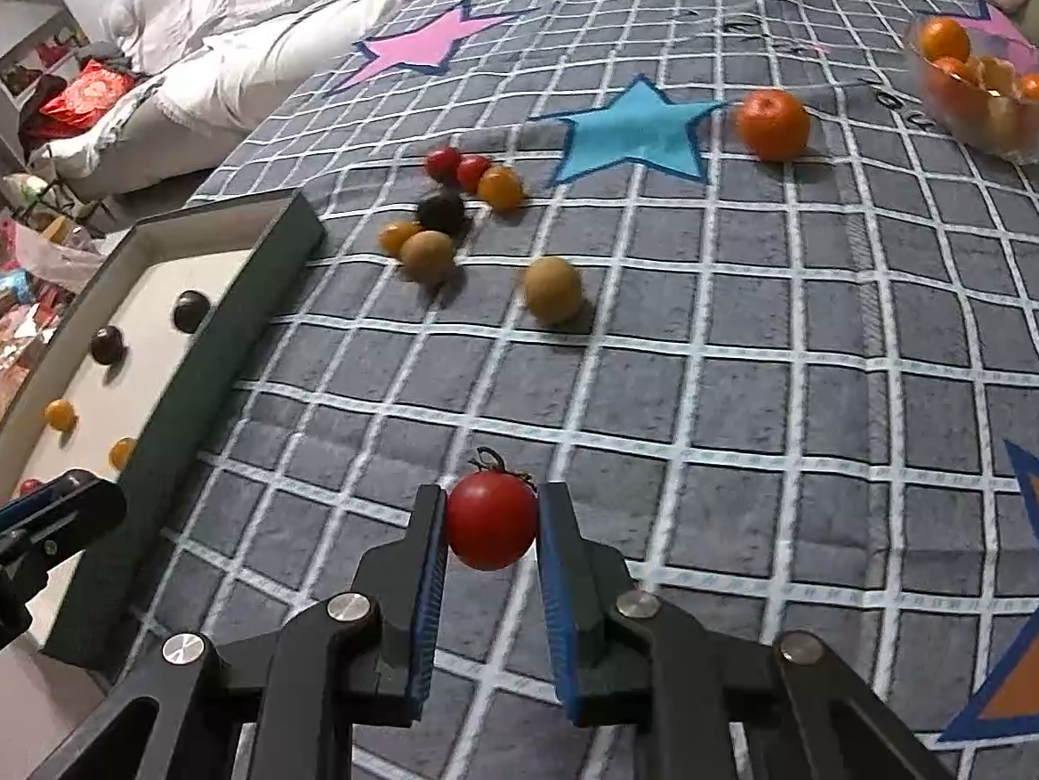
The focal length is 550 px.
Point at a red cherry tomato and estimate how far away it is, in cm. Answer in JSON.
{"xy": [492, 530], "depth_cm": 10.4}
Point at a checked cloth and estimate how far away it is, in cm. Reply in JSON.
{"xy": [769, 380], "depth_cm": 17.4}
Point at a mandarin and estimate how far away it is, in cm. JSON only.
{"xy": [771, 125], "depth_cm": 22.0}
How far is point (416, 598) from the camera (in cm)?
7.6
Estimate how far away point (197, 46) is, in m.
1.75
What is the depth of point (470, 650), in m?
0.15
